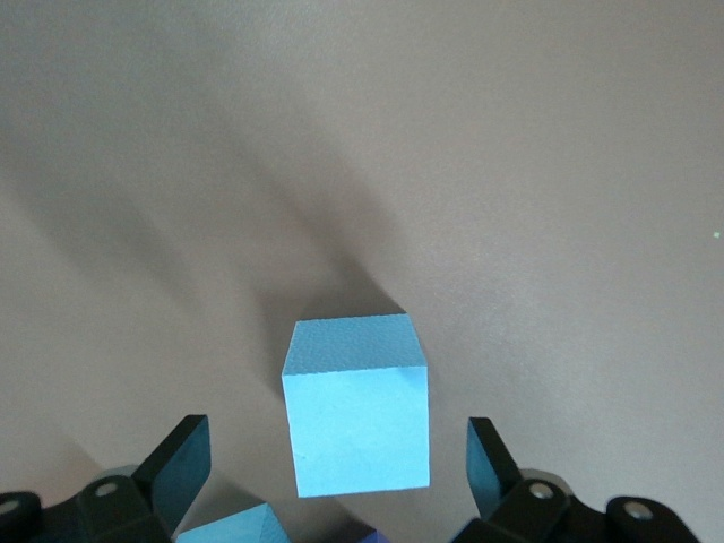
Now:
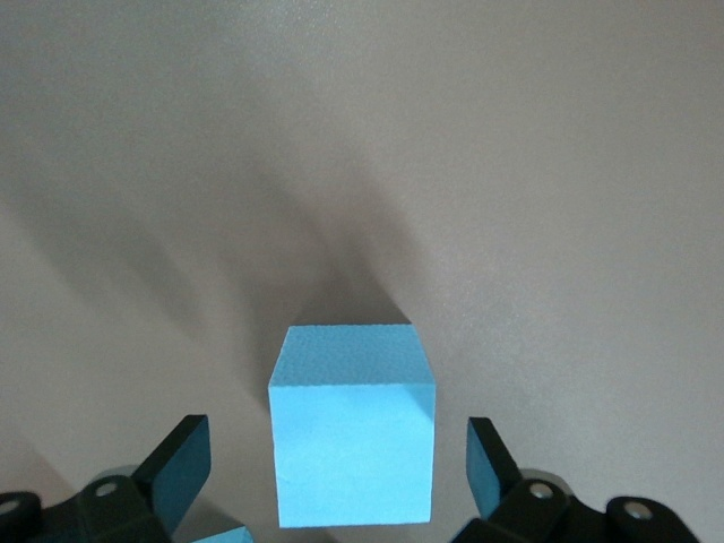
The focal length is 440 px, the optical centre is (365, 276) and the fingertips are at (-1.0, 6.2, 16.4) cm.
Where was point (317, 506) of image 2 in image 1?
[330, 477]
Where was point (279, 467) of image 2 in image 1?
[295, 445]
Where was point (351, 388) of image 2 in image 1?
[354, 373]
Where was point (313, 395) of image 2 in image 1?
[321, 381]
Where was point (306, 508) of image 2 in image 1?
[320, 480]
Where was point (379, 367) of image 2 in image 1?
[377, 353]
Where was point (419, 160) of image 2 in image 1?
[404, 165]
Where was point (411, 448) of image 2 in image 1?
[409, 423]
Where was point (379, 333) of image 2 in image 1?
[377, 323]
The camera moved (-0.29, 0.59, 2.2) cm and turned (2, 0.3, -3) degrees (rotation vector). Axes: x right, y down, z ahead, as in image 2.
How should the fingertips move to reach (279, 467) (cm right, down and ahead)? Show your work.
Same point in image 1: (295, 445)
Lens distortion: small
With the camera's turn undone = (295, 445) rotated by (-2, -0.3, 3) degrees = (282, 459)
Parallax in y = 459 - 467 = -8 px, too small to triangulate
Depth ~ 16.2 cm
Right of the camera = (x - centre x) * depth / focal length = (279 - 365) * 16.2 / 440 = -3.2 cm
Down from the camera = (y - centre y) * depth / focal length = (467 - 276) * 16.2 / 440 = 7.0 cm
Offset = (right, down, depth) - fingertips = (-3.2, 7.0, 16.2) - (-1.0, 6.2, 16.4) = (-2.2, 0.8, -0.2) cm
Between the fingers? maybe
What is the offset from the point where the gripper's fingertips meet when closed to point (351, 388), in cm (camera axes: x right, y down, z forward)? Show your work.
Same point in image 1: (354, 373)
Lens distortion: small
With the camera's turn undone = (354, 373) rotated by (-2, -0.3, 3) degrees = (346, 388)
Parallax in x = 346 - 351 = -5 px, too small to triangulate
Depth ~ 15.4 cm
Right of the camera = (x - centre x) * depth / focal length = (351 - 365) * 15.4 / 440 = -0.5 cm
Down from the camera = (y - centre y) * depth / focal length = (388 - 276) * 15.4 / 440 = 3.9 cm
Offset = (right, down, depth) - fingertips = (-0.5, 3.9, 15.4) - (-1.0, 6.2, 16.4) = (0.5, -2.3, -1.0) cm
Between the fingers? no
